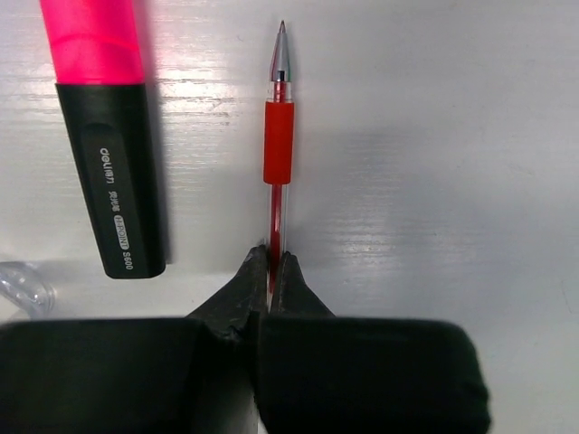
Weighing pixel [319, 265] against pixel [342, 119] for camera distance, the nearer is pixel [342, 119].
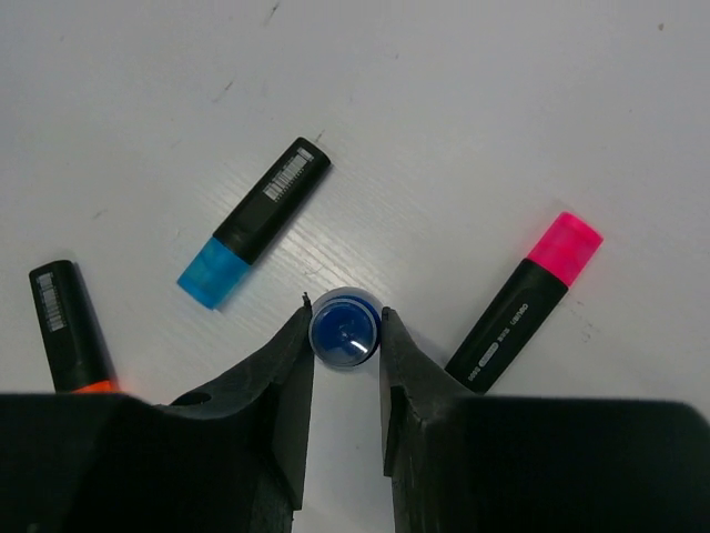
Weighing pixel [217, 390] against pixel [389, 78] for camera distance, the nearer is pixel [217, 390].
